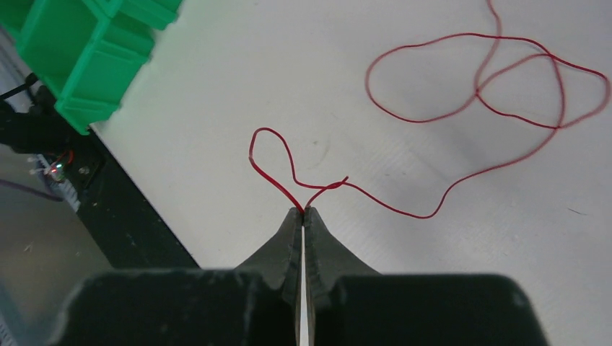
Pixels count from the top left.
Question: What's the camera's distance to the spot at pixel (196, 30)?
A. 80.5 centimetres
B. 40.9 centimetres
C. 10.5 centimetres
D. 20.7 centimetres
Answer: B

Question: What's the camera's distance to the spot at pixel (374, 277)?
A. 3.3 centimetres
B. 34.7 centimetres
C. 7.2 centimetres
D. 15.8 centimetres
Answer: A

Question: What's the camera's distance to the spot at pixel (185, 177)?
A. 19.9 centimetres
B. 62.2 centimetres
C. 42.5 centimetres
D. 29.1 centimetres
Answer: C

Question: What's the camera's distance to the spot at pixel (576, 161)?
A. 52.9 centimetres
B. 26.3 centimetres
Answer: B

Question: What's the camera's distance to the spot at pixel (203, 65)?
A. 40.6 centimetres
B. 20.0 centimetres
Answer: A

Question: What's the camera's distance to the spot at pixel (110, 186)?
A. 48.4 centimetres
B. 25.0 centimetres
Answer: A

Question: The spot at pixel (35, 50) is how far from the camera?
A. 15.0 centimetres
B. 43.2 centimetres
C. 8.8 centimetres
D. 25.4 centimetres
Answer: B

